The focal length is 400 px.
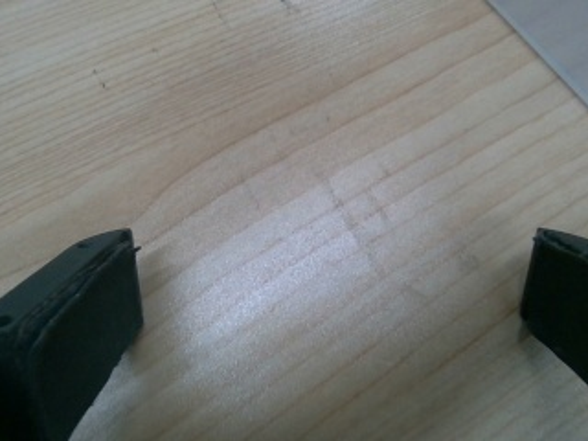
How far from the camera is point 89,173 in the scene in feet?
0.356

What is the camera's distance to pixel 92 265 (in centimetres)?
6.9

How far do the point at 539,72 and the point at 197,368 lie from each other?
127mm

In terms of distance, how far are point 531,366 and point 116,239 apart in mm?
96

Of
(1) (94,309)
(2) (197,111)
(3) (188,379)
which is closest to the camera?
(1) (94,309)

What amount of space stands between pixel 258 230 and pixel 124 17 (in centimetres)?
8.4

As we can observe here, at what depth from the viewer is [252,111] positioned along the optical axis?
115mm

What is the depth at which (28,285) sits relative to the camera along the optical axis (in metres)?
0.062

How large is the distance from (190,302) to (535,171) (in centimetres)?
9.8

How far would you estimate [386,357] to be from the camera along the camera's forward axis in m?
0.093

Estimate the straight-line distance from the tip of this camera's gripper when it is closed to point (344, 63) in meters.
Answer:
0.056

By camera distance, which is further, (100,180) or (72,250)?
(100,180)

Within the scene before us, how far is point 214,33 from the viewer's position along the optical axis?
124 mm

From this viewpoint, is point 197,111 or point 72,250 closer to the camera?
point 72,250

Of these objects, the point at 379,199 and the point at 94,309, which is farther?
the point at 379,199

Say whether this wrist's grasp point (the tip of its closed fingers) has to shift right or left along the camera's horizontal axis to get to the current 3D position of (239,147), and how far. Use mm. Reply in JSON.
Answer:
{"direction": "left", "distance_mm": 23}

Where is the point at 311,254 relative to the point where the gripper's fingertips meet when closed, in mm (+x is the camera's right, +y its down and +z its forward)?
(-3, 1, -12)

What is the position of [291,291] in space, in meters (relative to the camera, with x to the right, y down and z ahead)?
(-0.001, 0.017, 0.098)

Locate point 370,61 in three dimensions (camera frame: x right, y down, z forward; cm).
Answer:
(2.3, -4.8, 12.1)

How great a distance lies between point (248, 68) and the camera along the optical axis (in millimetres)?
120

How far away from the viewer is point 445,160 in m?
0.110

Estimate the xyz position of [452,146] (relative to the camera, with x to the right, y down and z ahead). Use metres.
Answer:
(0.044, -0.021, 0.111)

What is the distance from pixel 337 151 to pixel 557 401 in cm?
7.9

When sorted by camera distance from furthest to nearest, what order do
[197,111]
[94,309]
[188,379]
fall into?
[197,111]
[188,379]
[94,309]

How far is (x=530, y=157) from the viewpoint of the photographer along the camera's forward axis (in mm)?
110

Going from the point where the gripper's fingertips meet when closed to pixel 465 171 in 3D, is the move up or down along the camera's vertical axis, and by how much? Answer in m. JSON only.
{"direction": "up", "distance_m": 0.021}

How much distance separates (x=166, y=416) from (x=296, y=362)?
32mm
